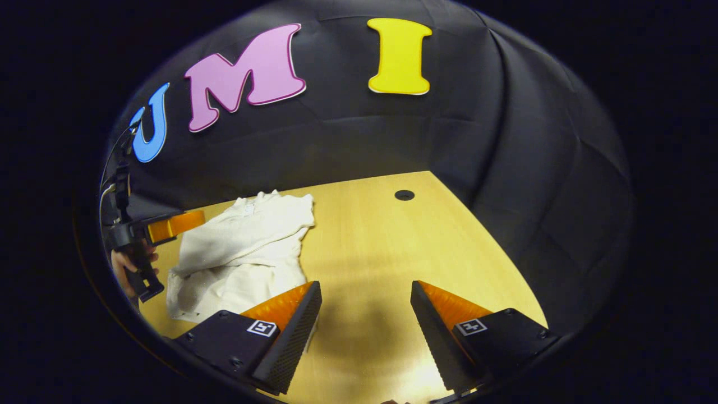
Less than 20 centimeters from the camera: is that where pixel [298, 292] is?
yep
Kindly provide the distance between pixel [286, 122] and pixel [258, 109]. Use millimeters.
89
